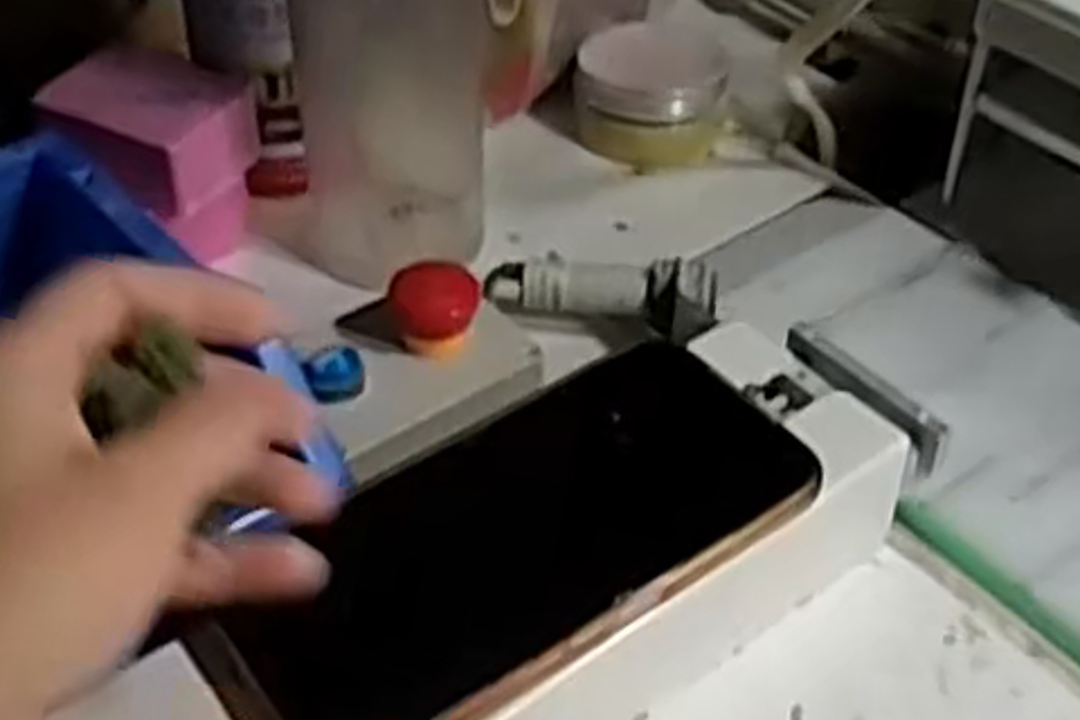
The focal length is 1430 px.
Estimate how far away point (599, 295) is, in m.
0.486
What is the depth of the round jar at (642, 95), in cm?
62.8
